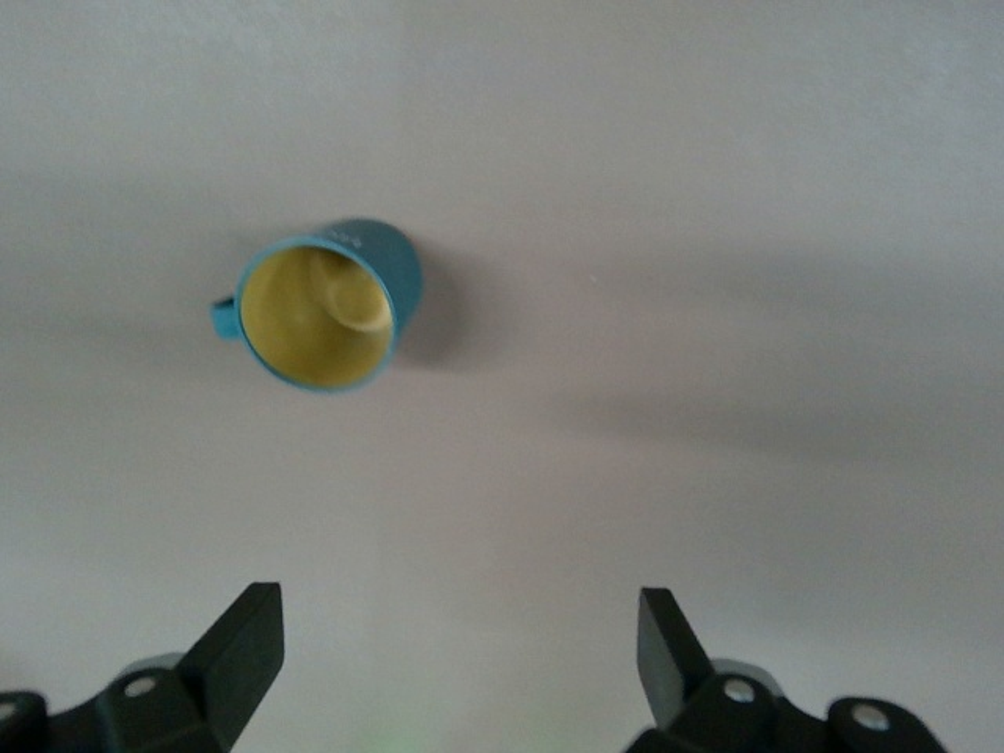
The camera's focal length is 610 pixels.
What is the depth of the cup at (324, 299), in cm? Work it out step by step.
Physical span ~ 11.0 cm
Endpoints: (273, 372), (379, 222)
Apparent span = sqrt((379 - 273)**2 + (372 - 222)**2) = 184 px
Distance = focal length * physical span / apparent span = 610 * 11.0 / 184 = 36.5 cm
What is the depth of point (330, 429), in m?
0.440
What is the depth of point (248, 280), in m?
0.304
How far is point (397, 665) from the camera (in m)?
0.530
